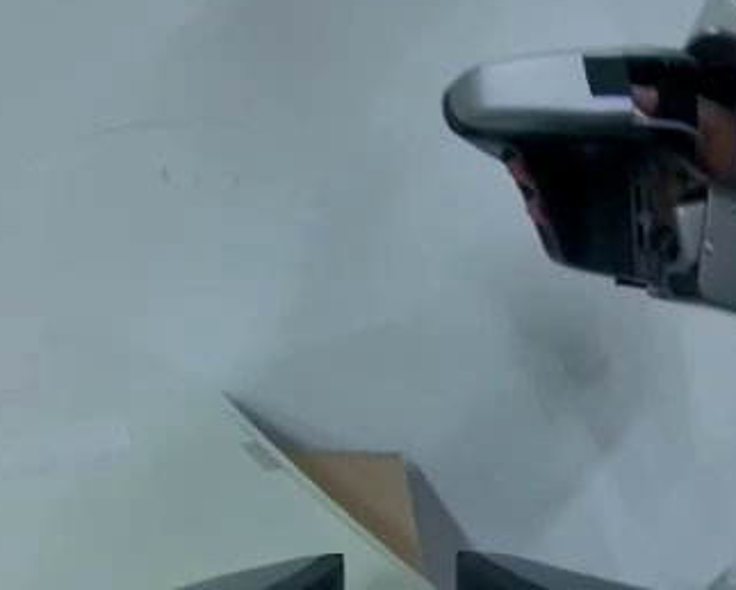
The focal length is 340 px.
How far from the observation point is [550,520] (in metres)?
0.33

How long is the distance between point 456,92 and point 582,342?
28.6 centimetres

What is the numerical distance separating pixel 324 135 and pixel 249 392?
0.805 ft

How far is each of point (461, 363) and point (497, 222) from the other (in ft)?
0.45

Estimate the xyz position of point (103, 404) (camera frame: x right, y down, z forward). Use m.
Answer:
(-0.295, 0.103, 0.322)

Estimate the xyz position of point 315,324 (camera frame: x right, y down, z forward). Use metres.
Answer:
(-0.048, 0.026, 0.317)

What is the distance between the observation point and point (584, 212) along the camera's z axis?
0.17 m

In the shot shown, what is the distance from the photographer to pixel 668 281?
140 mm

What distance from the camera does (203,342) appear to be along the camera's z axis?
1.043 feet

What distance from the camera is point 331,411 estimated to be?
323mm

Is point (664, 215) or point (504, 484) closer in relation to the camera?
point (664, 215)

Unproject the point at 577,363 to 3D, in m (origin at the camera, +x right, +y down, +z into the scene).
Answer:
(0.222, 0.064, 0.321)

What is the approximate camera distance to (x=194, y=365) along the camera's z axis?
320 millimetres

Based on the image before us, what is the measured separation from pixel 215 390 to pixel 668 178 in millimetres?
377

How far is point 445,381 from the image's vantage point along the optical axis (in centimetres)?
32.2

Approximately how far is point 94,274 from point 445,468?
0.42 metres

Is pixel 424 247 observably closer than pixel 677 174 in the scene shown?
No

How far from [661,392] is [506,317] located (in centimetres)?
24.2

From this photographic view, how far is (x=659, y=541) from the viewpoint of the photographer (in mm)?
339

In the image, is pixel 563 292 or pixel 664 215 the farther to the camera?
pixel 563 292

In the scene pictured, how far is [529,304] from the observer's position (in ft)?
1.04
